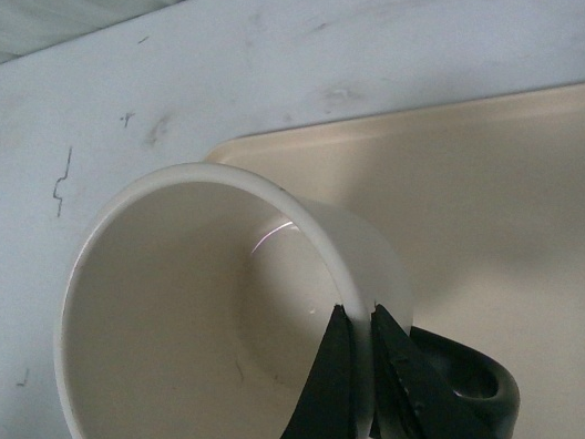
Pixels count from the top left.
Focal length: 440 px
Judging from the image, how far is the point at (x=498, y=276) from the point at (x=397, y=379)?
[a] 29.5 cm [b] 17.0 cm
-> [b] 17.0 cm
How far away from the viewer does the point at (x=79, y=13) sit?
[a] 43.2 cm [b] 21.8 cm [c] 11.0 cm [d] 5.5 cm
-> [a] 43.2 cm
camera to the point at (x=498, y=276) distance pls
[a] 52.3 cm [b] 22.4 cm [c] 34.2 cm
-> [b] 22.4 cm
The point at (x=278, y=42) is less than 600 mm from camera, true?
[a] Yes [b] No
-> [a] Yes
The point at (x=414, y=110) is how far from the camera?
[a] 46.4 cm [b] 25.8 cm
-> [b] 25.8 cm
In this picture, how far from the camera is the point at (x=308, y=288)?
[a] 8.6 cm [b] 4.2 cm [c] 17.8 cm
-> [c] 17.8 cm
